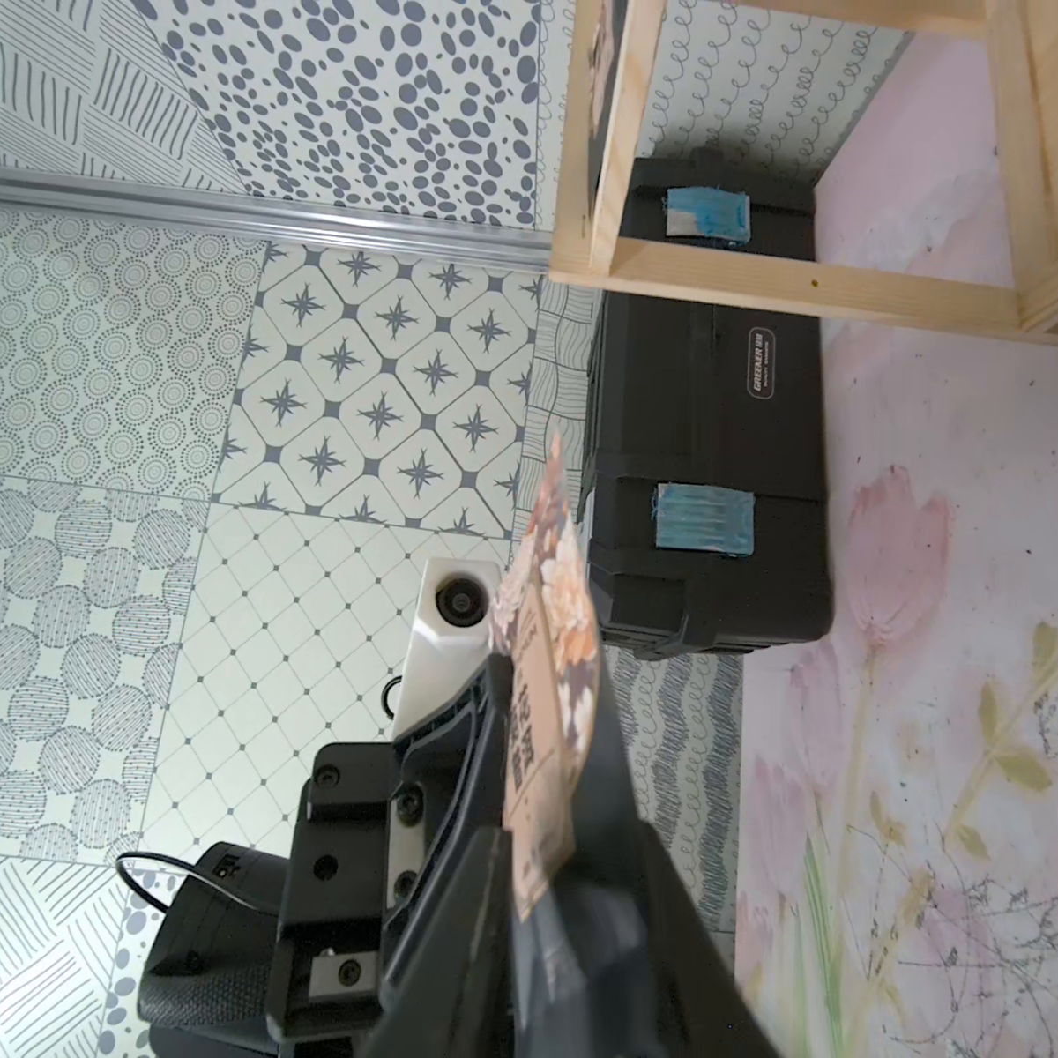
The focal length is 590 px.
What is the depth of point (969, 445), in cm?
31.5
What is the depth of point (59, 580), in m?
0.63
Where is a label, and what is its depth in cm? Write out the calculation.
Pixel: (760, 343)
Endpoints: (759, 398), (762, 327)
Span in the image = √((762 - 759)² + (398 - 327)²) = 71 px
Actual span ≈ 5.9 cm
Distance from the camera = focal length · actual span / span in the image = 590 · 5.9 / 71 = 49.0 cm
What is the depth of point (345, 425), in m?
0.68
